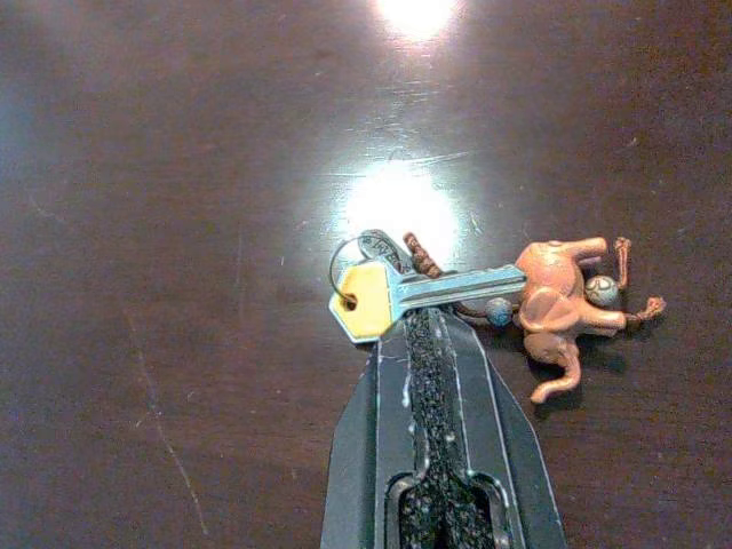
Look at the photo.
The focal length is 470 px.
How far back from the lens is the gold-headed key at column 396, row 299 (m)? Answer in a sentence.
The depth of the gold-headed key at column 396, row 299 is 0.107 m.
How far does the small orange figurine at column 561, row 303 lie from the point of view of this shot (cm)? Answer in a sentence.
The small orange figurine at column 561, row 303 has a depth from the camera of 10.7 cm.
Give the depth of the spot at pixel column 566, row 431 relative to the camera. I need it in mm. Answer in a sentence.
The distance between the lens and the spot at pixel column 566, row 431 is 109 mm.
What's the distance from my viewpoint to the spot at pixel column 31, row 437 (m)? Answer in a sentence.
The camera sees the spot at pixel column 31, row 437 at a depth of 0.157 m.
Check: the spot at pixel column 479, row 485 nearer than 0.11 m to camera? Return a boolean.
True
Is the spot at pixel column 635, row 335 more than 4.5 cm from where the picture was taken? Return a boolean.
True
